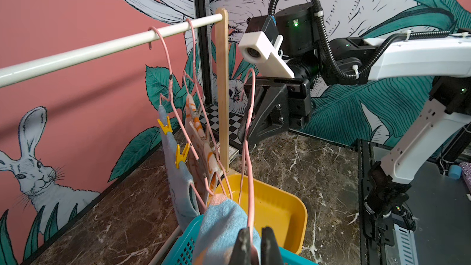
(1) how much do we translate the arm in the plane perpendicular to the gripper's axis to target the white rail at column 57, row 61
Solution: Left by 19.4 centimetres, up by 5.1 centimetres
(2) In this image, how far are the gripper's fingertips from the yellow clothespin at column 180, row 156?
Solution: Roughly 34.2 centimetres
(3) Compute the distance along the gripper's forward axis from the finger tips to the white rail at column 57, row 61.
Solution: Roughly 14.1 centimetres
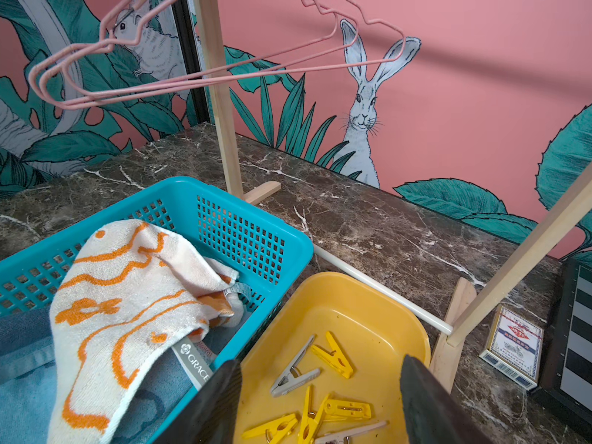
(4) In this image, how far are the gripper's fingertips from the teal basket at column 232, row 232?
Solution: Roughly 31.0 centimetres
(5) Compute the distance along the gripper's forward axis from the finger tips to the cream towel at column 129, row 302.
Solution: Roughly 13.9 centimetres
